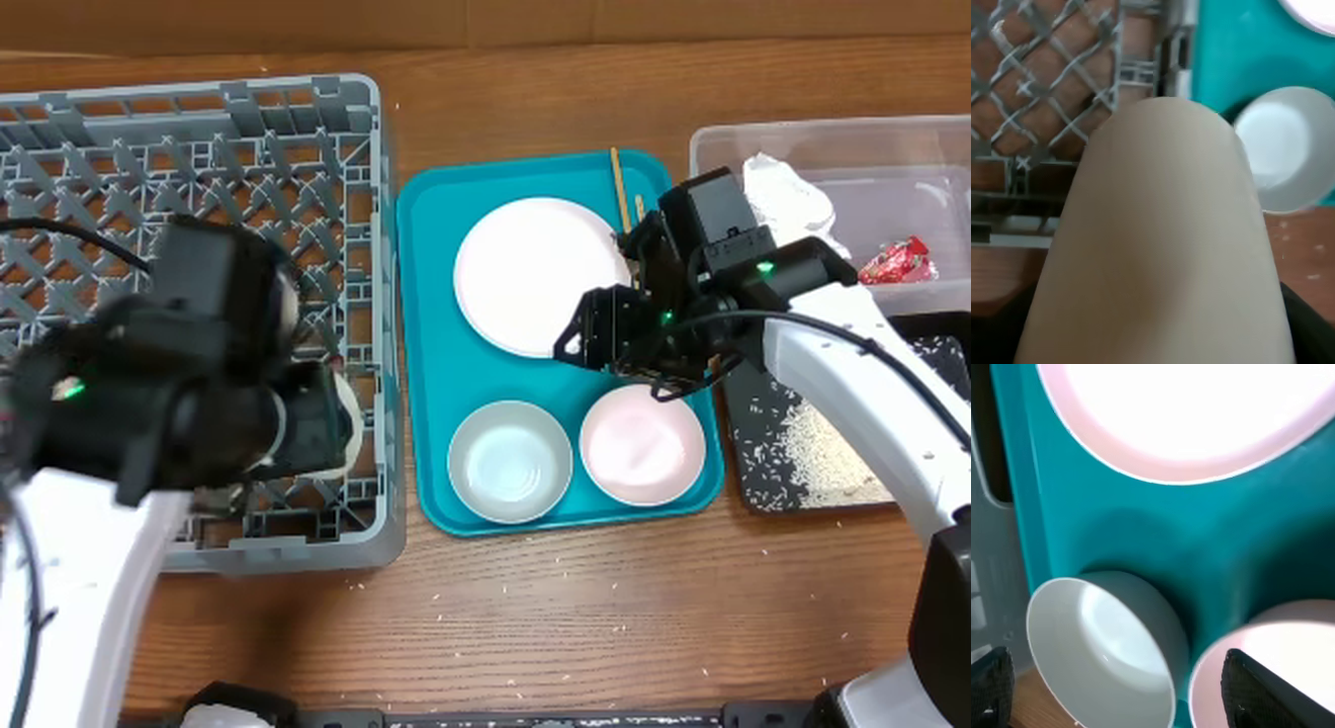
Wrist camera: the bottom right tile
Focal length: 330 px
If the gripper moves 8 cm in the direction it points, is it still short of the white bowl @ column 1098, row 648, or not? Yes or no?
yes
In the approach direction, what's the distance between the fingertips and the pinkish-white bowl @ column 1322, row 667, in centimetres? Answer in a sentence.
Depth-wise, along the approach, the pinkish-white bowl @ column 1322, row 667 lies in front of the fingers by 5.5 cm.
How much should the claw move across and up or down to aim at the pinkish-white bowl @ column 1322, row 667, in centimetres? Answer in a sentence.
Depth aside, aligning with the pinkish-white bowl @ column 1322, row 667 needs a move of 10.5 cm to the right and 5.5 cm down.
